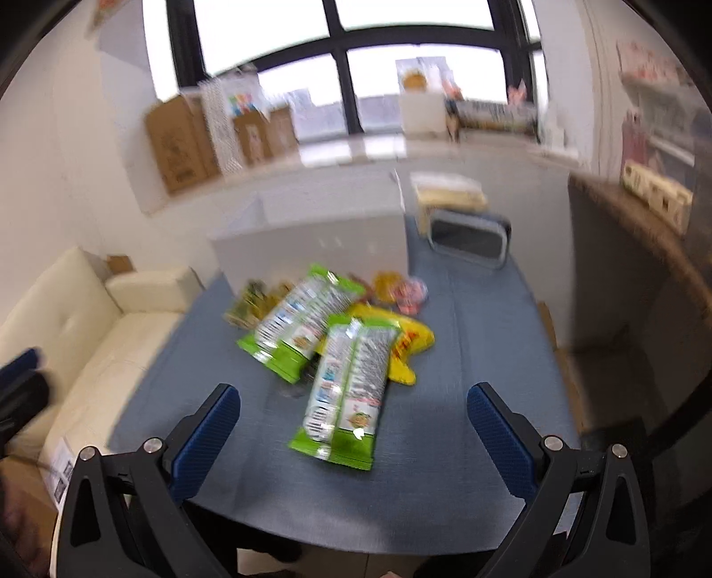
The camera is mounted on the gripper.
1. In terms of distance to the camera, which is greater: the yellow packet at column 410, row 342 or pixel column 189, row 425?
The yellow packet at column 410, row 342 is deeper.
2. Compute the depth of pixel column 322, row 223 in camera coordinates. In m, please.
The camera is 0.334 meters from pixel column 322, row 223.
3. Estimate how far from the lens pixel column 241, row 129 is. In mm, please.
It's about 776 millimeters away.
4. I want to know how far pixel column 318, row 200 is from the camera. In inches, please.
The camera is 20.1 inches from pixel column 318, row 200.
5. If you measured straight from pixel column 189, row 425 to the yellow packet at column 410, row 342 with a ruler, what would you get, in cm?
I get 24.6 centimeters.
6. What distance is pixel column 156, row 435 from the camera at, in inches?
Pixel column 156, row 435 sits about 10.1 inches away.
